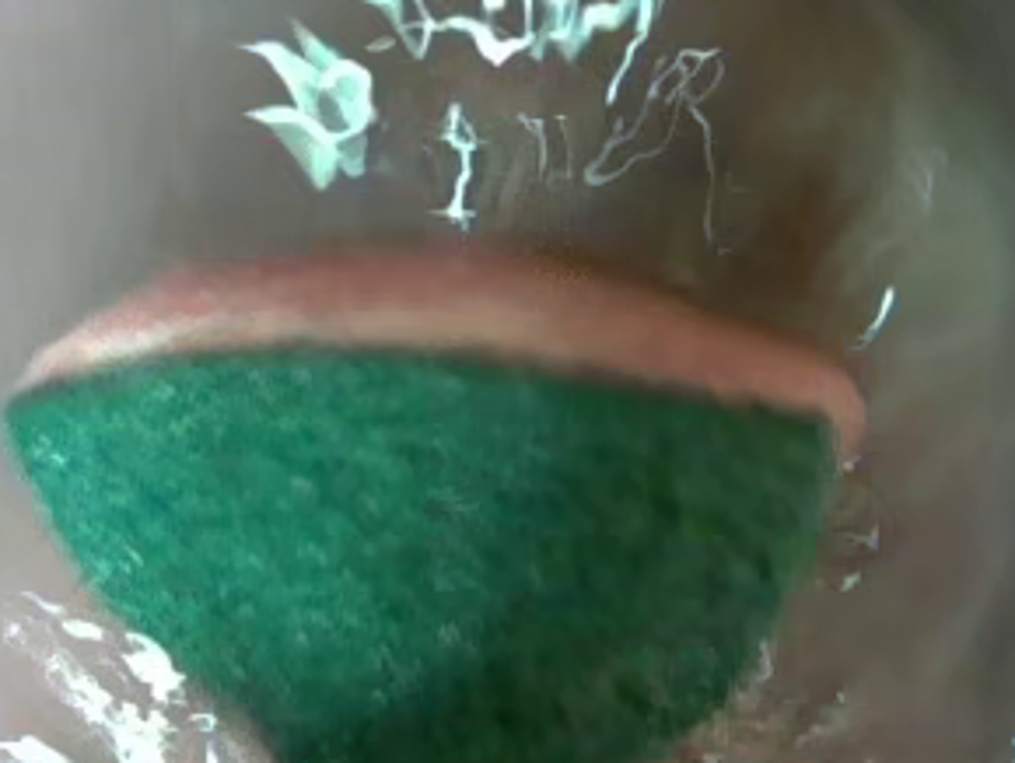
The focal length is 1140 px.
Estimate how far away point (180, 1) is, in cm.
8.8
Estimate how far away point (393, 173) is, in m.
0.089
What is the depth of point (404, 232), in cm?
9.0
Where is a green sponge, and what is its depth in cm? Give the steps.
Position in the image: (460, 558)
Endpoints: (240, 705), (709, 399)
Size in the image = sqrt((709 - 240)^2 + (705 - 399)^2) = 560 px
True size ≈ 3.5 cm
Depth = focal length * true size / size in the image = 1140 * 3.5 / 560 = 7.1 cm
